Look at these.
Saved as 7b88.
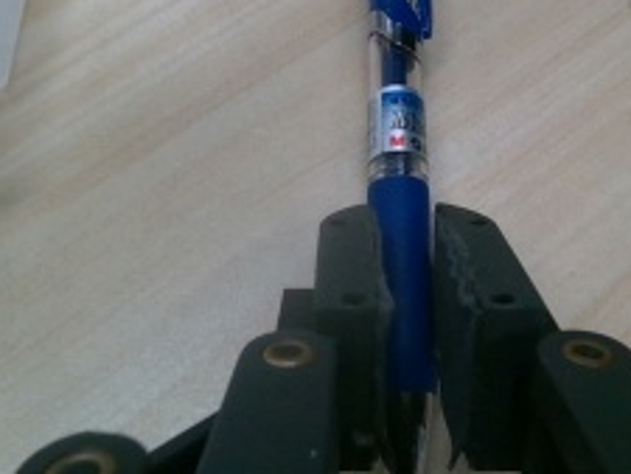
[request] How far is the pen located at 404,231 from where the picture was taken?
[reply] 9.7 centimeters from the camera.
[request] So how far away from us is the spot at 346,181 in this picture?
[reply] Depth: 12.5 centimeters.
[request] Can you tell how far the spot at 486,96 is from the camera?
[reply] I'd say 13.6 centimeters.
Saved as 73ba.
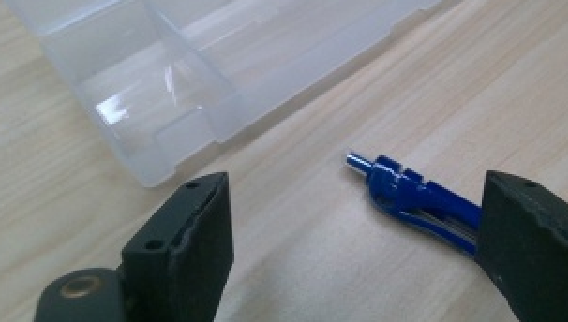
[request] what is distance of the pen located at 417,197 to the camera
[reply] 12.4 centimeters or so.
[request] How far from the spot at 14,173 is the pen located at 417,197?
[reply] I get 14.1 centimeters.
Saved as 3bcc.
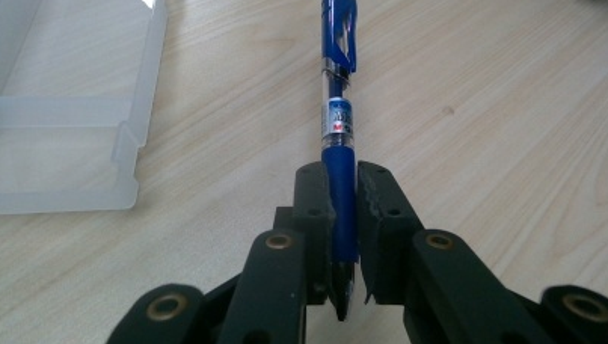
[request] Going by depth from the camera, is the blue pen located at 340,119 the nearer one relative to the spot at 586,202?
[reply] Yes.
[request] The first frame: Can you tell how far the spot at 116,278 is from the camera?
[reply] Maybe 11.9 centimeters.
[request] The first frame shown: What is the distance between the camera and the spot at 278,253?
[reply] Somewhere near 12.1 centimeters.
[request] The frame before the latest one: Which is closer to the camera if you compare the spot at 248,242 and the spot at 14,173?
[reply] The spot at 248,242 sits closer.
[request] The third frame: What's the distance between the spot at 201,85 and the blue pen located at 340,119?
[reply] I'd say 8.7 centimeters.
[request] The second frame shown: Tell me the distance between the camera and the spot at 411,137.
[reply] It's about 14.3 centimeters away.
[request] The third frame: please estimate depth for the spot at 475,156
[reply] It's 16.2 centimeters away.
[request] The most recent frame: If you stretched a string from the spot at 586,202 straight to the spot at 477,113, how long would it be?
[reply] They're about 6.6 centimeters apart.
